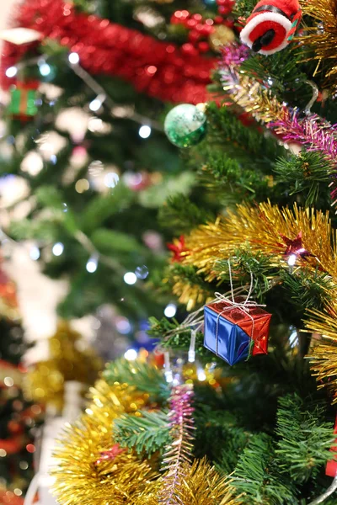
Q: distance between the green glass ball ornament @ (185, 125) and the gold tinsel garland @ (123, 464)? [millimeters] Roughly is fine. Format: JSON -> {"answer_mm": 345}
Who is nearer to the camera, the green glass ball ornament @ (185, 125) or the green pine branch @ (302, 438)? Format: JSON -> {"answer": "green pine branch"}
How far away from the viewer does the pink tinsel strand @ (179, 442) sit? [millimeters] Roughly is fine. Format: JSON -> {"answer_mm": 563}
Measure how much further back the spot at (34, 230) is relative to the spot at (303, 279). [millimeters] Roughly is fine. Format: JSON -> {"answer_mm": 418}
depth from camera for the gold tinsel garland @ (123, 464)
[millimeters] Roughly is fine. Format: JSON -> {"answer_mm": 580}
Given the spot at (285, 71) and the spot at (144, 388), return the one farther from the camera. Format: JSON -> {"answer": "spot at (144, 388)"}
Judging from the image, how far is the green pine branch @ (302, 438) from the pink tinsel strand @ (179, 442)? [millimeters] Roughly is fine. Format: JSON -> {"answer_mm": 116}
